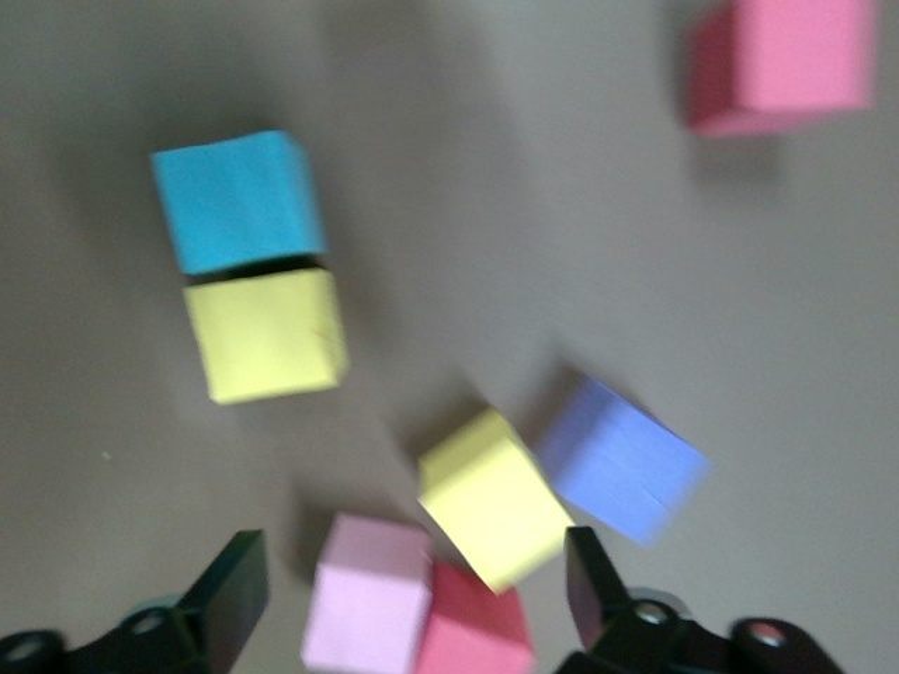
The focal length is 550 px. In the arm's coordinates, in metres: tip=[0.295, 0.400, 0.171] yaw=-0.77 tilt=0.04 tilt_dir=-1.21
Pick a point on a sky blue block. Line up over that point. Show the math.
Sky blue block: at (239, 195)
Spot straight below the gripper: (421, 395)
Error right in the picture: about -0.086 m
Error up in the picture: about 0.117 m
Picture right, in the arm's axes = (cos(yaw), sin(yaw)) = (cos(-0.77), sin(-0.77)) = (0.718, -0.696)
Picture up, in the arm's axes = (-sin(yaw), cos(yaw)) = (0.696, 0.718)
Move = error right * picture right + error up * picture up = -0.086 * (0.718, -0.696) + 0.117 * (0.696, 0.718) = (0.020, 0.144) m
Goal = tip + move = (0.295, 0.400) + (0.020, 0.144) = (0.315, 0.544) m
Distance to move = sqrt(0.020^2 + 0.144^2) = 0.145 m
Lined up before moving (within 0.02 m)? 0.145 >= 0.02, so no
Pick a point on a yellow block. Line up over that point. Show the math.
Yellow block: at (488, 497)
Spot straight below the gripper: (421, 395)
Error right in the picture: about 0.035 m
Error up in the picture: about -0.043 m
Picture right, in the arm's axes = (cos(yaw), sin(yaw)) = (cos(-0.77), sin(-0.77)) = (0.718, -0.696)
Picture up, in the arm's axes = (-sin(yaw), cos(yaw)) = (0.696, 0.718)
Move = error right * picture right + error up * picture up = 0.035 * (0.718, -0.696) + (-0.043) * (0.696, 0.718) = (-0.005, -0.055) m
Goal = tip + move = (0.295, 0.400) + (-0.005, -0.055) = (0.290, 0.345) m
Distance to move = sqrt((-0.005)^2 + (-0.055)^2) = 0.055 m
Lined up before moving (within 0.02 m)? 0.055 >= 0.02, so no
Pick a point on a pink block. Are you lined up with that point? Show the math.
Pink block: at (778, 66)
Spot straight below the gripper: (421, 395)
Error right in the picture: about 0.182 m
Error up in the picture: about 0.177 m
Picture right, in the arm's axes = (cos(yaw), sin(yaw)) = (cos(-0.77), sin(-0.77)) = (0.718, -0.696)
Picture up, in the arm's axes = (-sin(yaw), cos(yaw)) = (0.696, 0.718)
Move = error right * picture right + error up * picture up = 0.182 * (0.718, -0.696) + 0.177 * (0.696, 0.718) = (0.254, 0.000) m
Goal = tip + move = (0.295, 0.400) + (0.254, 0.000) = (0.549, 0.400) m
Distance to move = sqrt(0.254^2 + 0.000^2) = 0.254 m
Lined up (within 0.02 m)? 0.254 >= 0.02, so no
